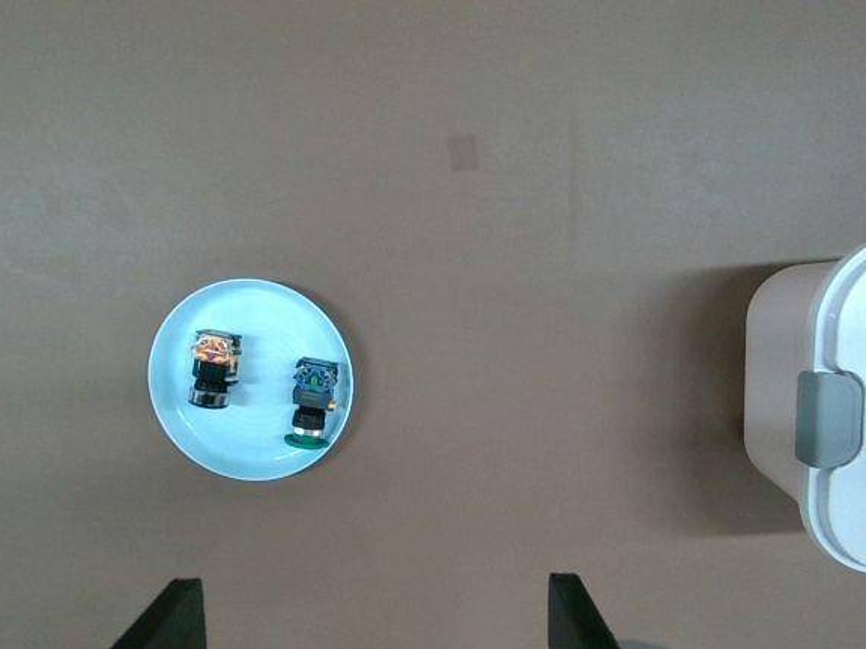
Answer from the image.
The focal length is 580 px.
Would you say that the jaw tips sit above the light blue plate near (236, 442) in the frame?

no

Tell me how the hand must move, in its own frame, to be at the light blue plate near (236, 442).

15.9 centimeters to the left; 4.2 centimeters down; 37.8 centimeters forward

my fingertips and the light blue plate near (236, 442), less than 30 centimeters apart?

no

